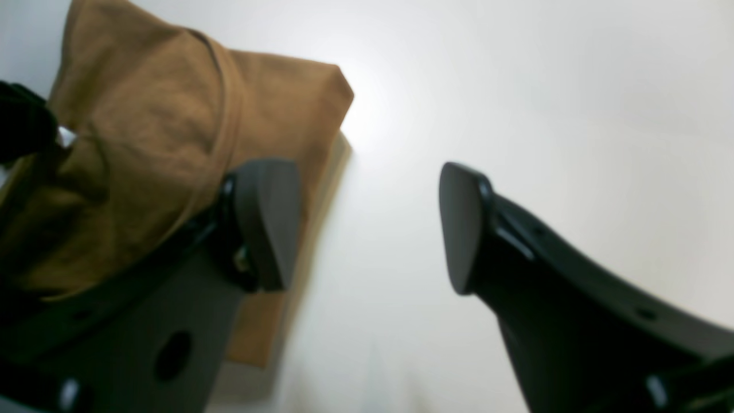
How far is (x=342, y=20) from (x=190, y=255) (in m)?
0.244

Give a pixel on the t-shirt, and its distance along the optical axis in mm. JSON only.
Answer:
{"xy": [172, 131], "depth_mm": 164}

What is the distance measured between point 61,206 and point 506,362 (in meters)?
0.265

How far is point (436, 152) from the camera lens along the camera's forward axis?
0.224 metres

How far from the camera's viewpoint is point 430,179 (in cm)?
21.8

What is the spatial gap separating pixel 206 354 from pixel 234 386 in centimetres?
12.7

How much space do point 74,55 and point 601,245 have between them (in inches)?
13.90

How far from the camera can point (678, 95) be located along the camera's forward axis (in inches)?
10.15

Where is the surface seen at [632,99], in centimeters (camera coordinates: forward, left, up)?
(25.2, -21.4, 8.7)

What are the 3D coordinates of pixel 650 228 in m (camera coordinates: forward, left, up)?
(0.219, -0.199, -0.015)

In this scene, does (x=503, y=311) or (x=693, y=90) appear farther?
(x=693, y=90)

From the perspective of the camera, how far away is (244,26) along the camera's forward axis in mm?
243

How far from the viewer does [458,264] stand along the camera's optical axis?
0.093 metres

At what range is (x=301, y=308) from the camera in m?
0.190

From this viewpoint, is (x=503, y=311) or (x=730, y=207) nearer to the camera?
(x=503, y=311)

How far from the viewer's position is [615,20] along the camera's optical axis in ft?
0.911

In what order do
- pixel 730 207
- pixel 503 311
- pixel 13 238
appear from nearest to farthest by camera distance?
1. pixel 503 311
2. pixel 13 238
3. pixel 730 207

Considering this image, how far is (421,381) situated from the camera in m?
0.182
